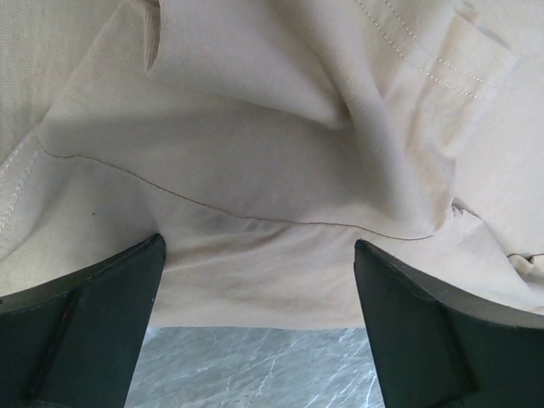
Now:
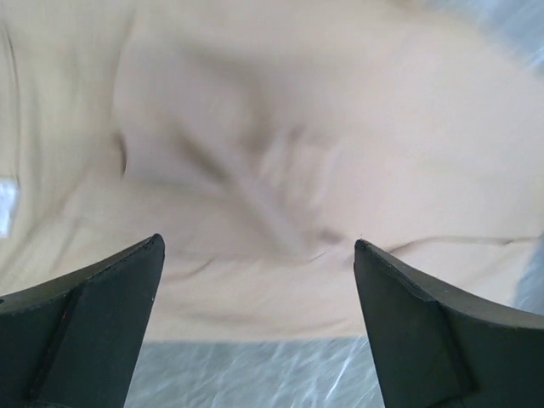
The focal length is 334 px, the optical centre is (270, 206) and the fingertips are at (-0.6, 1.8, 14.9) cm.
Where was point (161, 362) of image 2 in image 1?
[203, 345]
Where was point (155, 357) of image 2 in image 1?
[195, 339]
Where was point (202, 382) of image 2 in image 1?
[252, 365]
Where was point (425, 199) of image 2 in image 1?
out of view
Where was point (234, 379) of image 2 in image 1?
[289, 361]
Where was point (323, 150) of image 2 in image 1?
[492, 62]
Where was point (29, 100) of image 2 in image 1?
out of view
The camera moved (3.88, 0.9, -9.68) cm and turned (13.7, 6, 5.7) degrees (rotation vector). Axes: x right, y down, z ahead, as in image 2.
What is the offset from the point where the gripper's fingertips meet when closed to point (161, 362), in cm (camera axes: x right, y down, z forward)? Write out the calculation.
Same point in image 1: (203, 345)
Lens distortion: small
With the camera's turn undone = (203, 345) rotated by (-13.7, -6, -5.7) degrees = (174, 467)
Disparity in y = 467 - 362 = 105 px
Pixels from centre = 467 - 206 = 261 px
Depth = (focal length × move down - pixels from centre × move ahead) / disparity = (334 × 0.9 - 261 × (-9.68)) / 105 = (300.6 - (-2526.48)) / 105 = 2827.08 / 105 = 26.9 cm
Right of the camera ≈ -8.9 cm
Down from the camera ≈ 12.8 cm
From the fingertips = (right, down, depth) - fingertips = (-8.9, 12.8, 26.9) - (-0.6, 1.8, 14.9) = (-8.3, 11.0, 12.0) cm
Would the fingertips close on that exact spot? no
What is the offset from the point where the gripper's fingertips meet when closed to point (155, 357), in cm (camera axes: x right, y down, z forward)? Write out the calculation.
Same point in image 1: (195, 339)
Lens distortion: small
With the camera's turn undone = (195, 339) rotated by (-13.7, -6, -5.7) degrees = (164, 460)
Disparity in y = 460 - 357 = 103 px
Pixels from centre = 460 - 206 = 254 px
Depth = (focal length × move down - pixels from centre × move ahead) / disparity = (334 × 0.9 - 254 × (-9.68)) / 103 = (300.6 - (-2458.72)) / 103 = 2759.32 / 103 = 26.8 cm
Right of the camera ≈ -9.4 cm
Down from the camera ≈ 12.3 cm
From the fingertips = (right, down, depth) - fingertips = (-9.4, 12.3, 26.8) - (-0.6, 1.8, 14.9) = (-8.8, 10.5, 11.9) cm
Would the fingertips close on that exact spot? no
